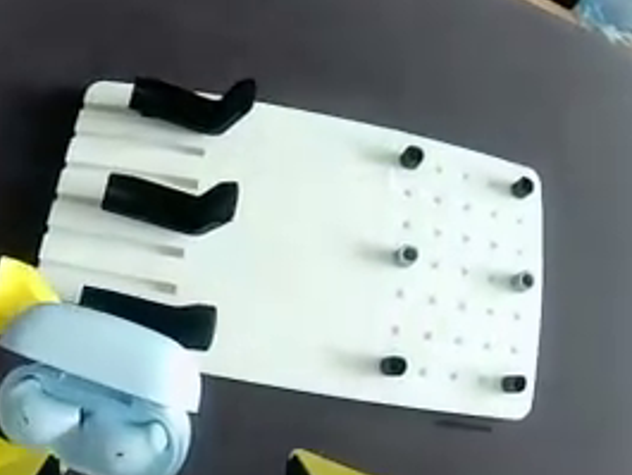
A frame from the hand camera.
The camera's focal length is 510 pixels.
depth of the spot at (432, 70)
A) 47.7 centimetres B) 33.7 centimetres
B)
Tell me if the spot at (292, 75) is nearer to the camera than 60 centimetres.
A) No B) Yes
B)
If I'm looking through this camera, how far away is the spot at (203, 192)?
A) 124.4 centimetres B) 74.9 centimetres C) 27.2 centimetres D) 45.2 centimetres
C)
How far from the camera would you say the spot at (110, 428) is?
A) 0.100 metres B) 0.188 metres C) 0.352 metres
A)
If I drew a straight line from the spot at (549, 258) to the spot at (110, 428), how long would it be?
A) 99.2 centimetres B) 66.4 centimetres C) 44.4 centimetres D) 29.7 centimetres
D)
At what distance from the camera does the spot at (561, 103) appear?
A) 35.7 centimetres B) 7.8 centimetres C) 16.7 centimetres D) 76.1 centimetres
A)
